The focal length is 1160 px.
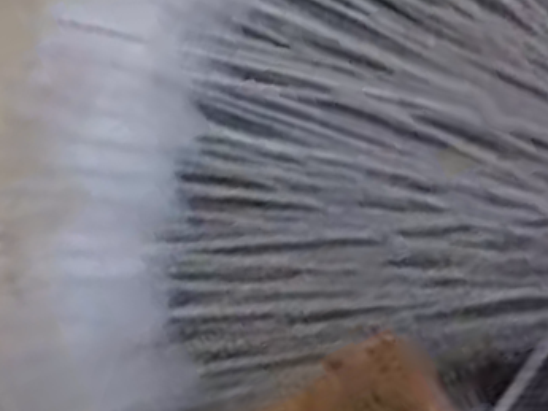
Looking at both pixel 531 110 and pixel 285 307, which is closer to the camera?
pixel 285 307

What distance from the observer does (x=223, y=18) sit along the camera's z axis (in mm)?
490

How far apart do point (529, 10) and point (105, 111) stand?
0.695ft

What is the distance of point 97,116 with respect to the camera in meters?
0.449

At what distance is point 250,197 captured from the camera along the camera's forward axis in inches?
18.30

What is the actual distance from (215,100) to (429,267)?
0.361 feet

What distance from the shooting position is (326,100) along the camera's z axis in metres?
0.494

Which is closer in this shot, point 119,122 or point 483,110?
point 119,122

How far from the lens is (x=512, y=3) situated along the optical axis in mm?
542

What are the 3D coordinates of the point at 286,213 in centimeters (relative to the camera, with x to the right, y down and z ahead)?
(0.5, 0.3, 46.8)

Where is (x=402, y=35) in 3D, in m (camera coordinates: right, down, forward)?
(0.057, -0.075, 0.521)

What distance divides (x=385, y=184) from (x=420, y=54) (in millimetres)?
69

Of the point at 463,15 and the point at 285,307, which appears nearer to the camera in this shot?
the point at 285,307

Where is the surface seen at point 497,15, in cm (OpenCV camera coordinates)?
(10.2, -8.7, 53.8)

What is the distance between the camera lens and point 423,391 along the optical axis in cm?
44.2

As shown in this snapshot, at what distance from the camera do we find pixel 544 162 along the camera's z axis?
1.655ft

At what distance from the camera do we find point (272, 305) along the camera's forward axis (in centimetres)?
45.5

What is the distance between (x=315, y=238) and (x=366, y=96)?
0.072 m

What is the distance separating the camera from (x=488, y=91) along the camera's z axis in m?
0.517

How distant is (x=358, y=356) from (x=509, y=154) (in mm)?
119

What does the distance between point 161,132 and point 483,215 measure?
0.139m
